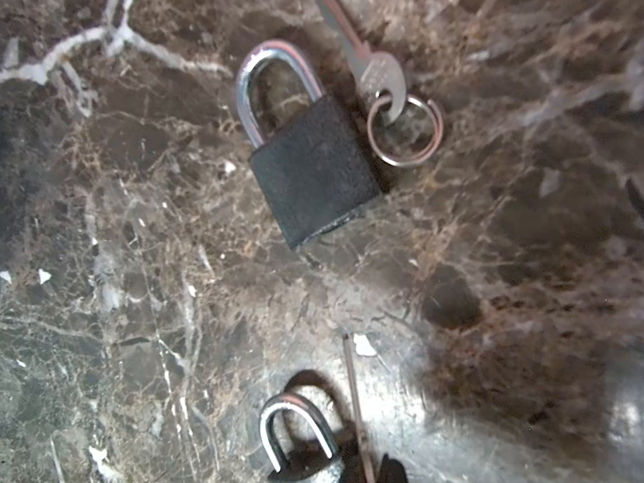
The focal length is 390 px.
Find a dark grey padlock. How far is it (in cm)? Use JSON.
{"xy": [311, 168], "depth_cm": 10.2}
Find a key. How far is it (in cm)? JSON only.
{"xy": [378, 71], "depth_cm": 9.8}
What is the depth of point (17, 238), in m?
0.172
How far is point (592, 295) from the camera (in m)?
0.095
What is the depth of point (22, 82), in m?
0.154
